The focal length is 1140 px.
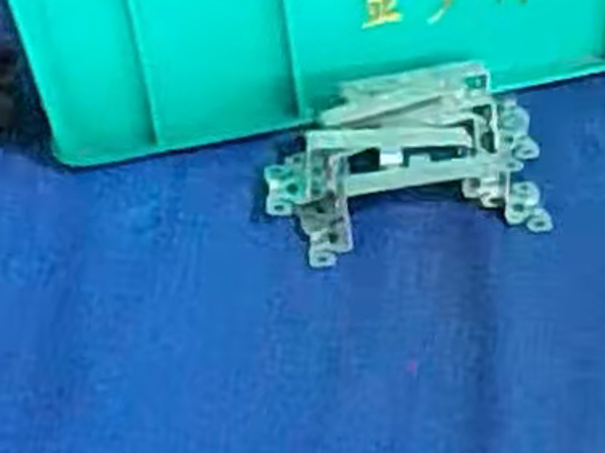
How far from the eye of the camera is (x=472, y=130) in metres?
0.50

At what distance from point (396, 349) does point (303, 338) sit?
45 millimetres

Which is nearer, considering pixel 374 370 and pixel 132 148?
pixel 374 370

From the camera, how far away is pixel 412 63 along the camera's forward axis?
0.55 metres

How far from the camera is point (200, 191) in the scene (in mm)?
540

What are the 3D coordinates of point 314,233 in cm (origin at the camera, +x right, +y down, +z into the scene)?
(0.6, 0.3, 49.8)

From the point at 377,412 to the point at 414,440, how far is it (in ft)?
0.07

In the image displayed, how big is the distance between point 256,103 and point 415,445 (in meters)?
0.18

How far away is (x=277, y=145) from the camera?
54.0 cm

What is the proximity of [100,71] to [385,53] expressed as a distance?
5.19 inches

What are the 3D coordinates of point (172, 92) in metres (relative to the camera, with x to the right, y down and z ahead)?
(-0.059, -0.062, 0.534)

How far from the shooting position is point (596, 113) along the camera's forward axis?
1.767 ft

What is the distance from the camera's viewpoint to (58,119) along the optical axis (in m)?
0.53

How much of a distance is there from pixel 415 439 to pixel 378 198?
104 mm

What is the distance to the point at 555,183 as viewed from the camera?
0.51 metres

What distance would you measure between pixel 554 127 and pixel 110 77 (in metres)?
0.21

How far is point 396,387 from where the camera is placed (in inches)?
18.87

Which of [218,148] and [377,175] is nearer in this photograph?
[377,175]

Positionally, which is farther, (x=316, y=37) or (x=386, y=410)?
(x=316, y=37)

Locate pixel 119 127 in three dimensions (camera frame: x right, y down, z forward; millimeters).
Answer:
(-84, -46, 535)

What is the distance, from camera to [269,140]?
0.54 meters
